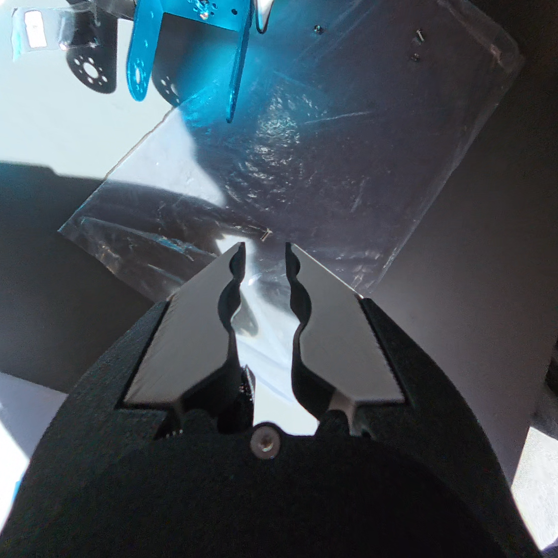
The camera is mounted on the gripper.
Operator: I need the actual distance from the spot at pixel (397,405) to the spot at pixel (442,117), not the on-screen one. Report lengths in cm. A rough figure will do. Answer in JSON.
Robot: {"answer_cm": 21}
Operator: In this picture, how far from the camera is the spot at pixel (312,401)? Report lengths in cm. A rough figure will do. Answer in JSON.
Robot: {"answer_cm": 8}
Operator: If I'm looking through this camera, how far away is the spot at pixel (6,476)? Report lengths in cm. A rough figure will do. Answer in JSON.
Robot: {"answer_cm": 13}
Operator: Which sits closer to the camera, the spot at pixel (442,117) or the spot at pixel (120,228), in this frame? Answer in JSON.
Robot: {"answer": "spot at pixel (120,228)"}
